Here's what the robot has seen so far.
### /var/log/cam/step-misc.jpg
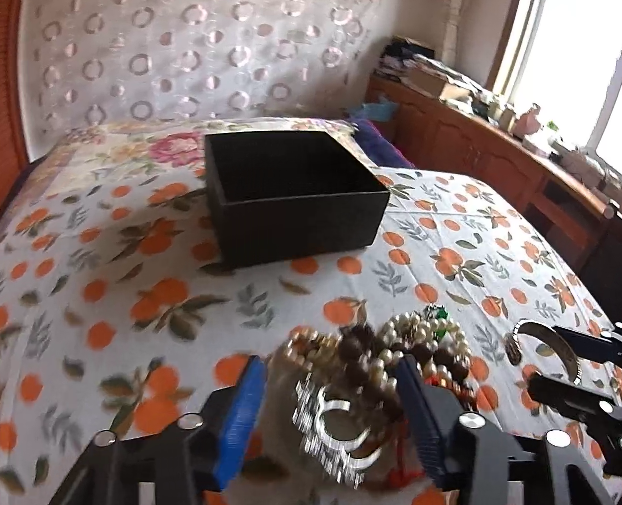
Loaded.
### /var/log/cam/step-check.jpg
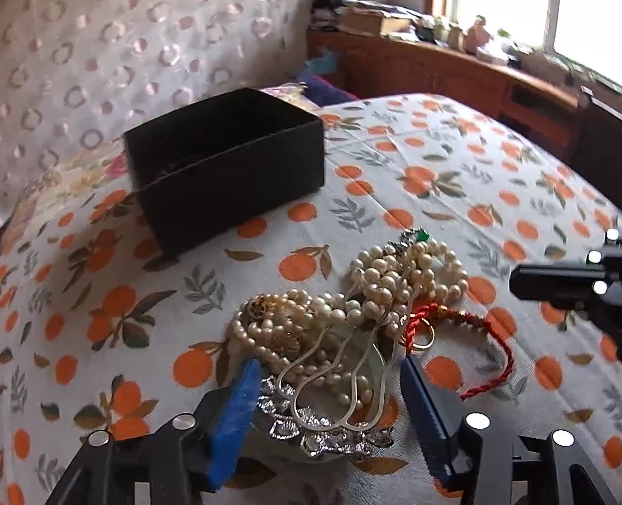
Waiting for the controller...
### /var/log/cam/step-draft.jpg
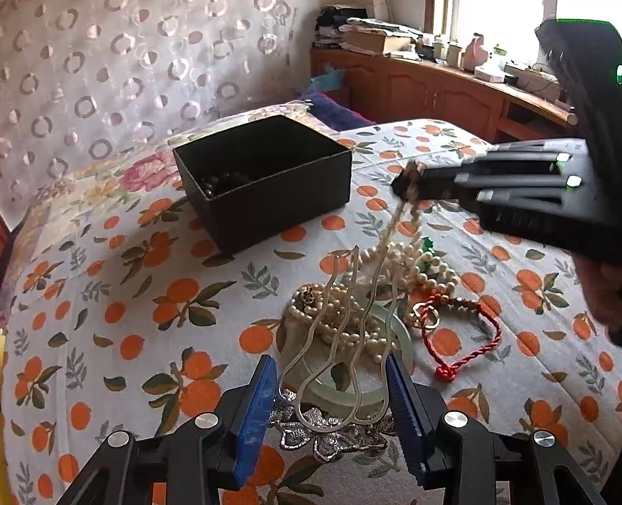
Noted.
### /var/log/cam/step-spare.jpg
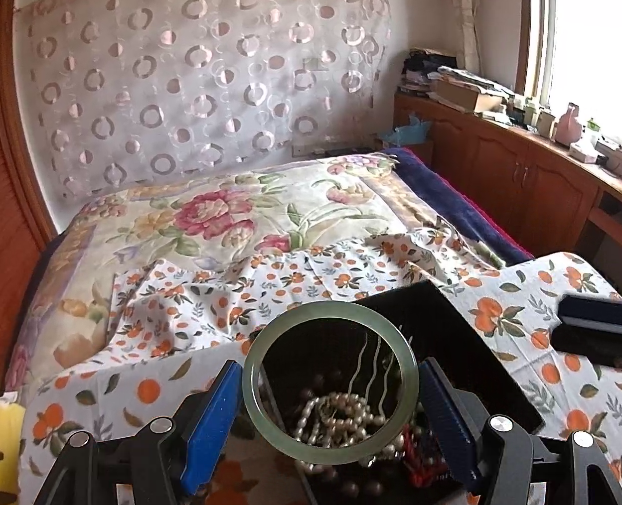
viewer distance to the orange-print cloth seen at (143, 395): 19.3 centimeters
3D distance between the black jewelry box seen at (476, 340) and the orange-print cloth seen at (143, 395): 24.1 centimeters
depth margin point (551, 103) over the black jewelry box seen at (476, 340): 111.2 centimeters
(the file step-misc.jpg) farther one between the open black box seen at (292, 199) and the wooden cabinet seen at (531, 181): the wooden cabinet
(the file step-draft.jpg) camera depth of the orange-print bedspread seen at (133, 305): 21.2 centimeters
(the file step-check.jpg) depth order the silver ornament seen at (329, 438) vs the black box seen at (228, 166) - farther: the black box
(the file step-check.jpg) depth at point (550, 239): 19.0 centimeters
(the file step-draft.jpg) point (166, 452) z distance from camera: 6.1 centimeters
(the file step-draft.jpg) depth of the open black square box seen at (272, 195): 23.1 centimeters
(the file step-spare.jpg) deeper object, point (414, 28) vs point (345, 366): point (414, 28)
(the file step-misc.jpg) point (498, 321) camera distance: 22.2 centimeters
